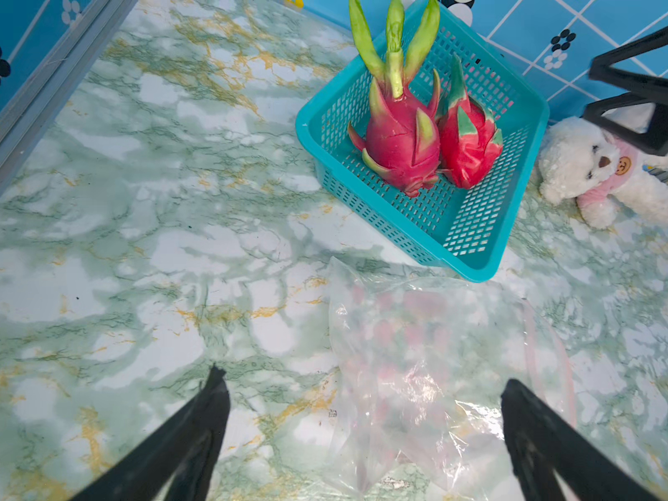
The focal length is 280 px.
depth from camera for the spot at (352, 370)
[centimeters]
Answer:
Approximately 32.9 cm.
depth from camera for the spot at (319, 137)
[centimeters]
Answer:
Approximately 32.8 cm.
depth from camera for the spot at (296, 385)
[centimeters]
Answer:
Approximately 31.3 cm.
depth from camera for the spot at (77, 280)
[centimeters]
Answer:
Approximately 29.6 cm.
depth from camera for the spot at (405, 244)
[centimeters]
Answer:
Approximately 35.8 cm.
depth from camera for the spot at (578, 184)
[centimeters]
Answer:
Approximately 44.5 cm.
